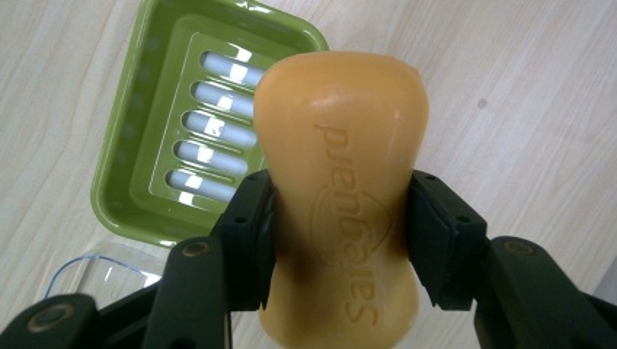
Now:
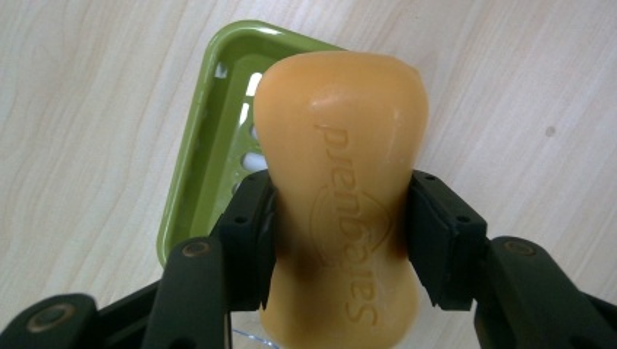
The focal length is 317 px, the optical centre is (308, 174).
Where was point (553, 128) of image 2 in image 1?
[485, 101]
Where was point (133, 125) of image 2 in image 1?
[75, 83]
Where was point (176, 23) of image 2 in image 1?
out of view
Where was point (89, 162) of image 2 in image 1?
[29, 118]
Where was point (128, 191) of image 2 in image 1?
[70, 149]
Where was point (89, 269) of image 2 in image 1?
[28, 227]
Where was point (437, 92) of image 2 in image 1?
hidden
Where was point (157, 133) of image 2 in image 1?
[100, 91]
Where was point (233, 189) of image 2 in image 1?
[175, 147]
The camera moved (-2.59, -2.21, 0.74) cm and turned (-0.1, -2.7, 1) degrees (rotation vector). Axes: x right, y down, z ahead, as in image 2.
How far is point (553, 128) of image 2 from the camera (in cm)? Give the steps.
Match in image 1: (485, 101)
Lens distortion: small
With the camera's turn undone = (485, 101) rotated by (0.1, 2.7, -1) degrees = (504, 95)
Shift in x = 504 − 553 = -49 px
Pixels from centre = 504 − 308 = 196 px
Depth = (focal length × move right − pixels from centre × move ahead) / shift = (317 × (-2.59) − 196 × 0.74) / (-49) = (-821.03 − 145.04) / (-49) = -966.07 / (-49) = 19.7 cm
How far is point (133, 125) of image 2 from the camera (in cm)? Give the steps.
Match in image 1: (75, 83)
Lens distortion: small
With the camera's turn undone = (75, 83) rotated by (0.1, 2.7, -1) degrees = (96, 89)
Shift in x = 96 − 133 = -37 px
Pixels from centre = 96 − 308 = -212 px
Depth = (focal length × move right − pixels from centre × move ahead) / shift = (317 × (-2.59) − (-212) × 0.74) / (-37) = (-821.03 − (-156.88)) / (-37) = -664.15 / (-37) = 17.9 cm
